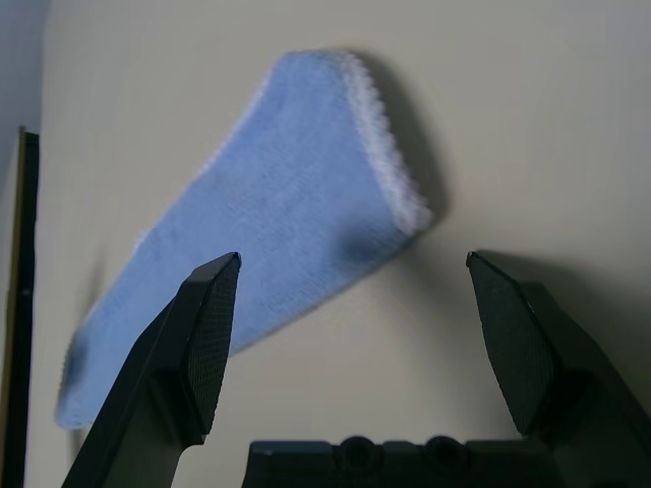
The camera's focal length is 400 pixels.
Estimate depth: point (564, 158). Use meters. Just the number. 0.117
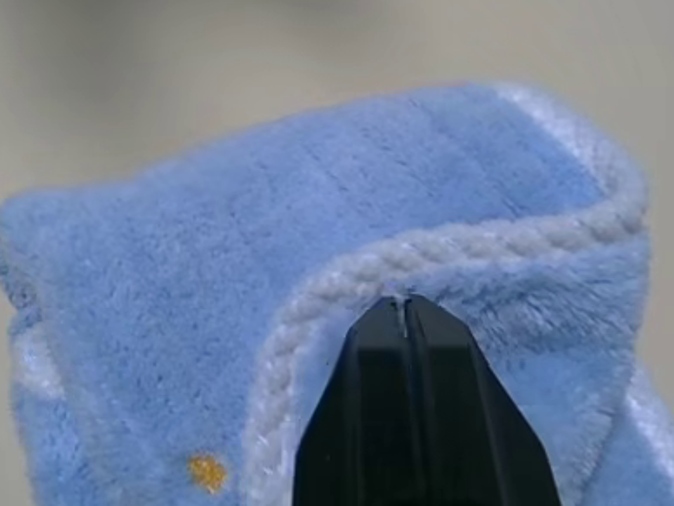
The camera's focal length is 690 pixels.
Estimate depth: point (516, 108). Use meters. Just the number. 0.153
